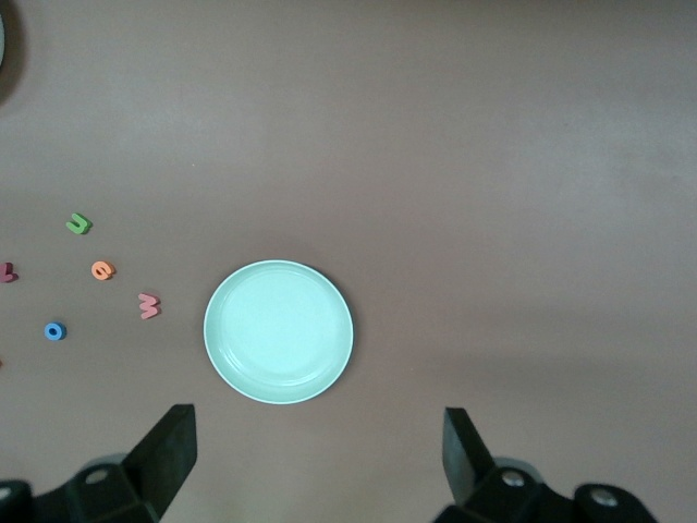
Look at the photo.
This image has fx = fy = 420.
distance camera to the spot at <41, 92>: 0.544 m
the spot at <41, 92> ↔ the spot at <567, 364> distance: 0.788 m
less depth (the spot at <567, 364> vs the spot at <68, 486>): The spot at <68, 486>
the spot at <575, 52> z-depth: 0.512 m
direct distance the spot at <193, 311>–the spot at <575, 52>: 0.596 m
camera depth of the spot at <212, 214>: 0.561 m
estimated depth of the spot at <193, 311>: 0.584 m
distance the spot at <212, 214> to the spot at <313, 413>: 0.311 m
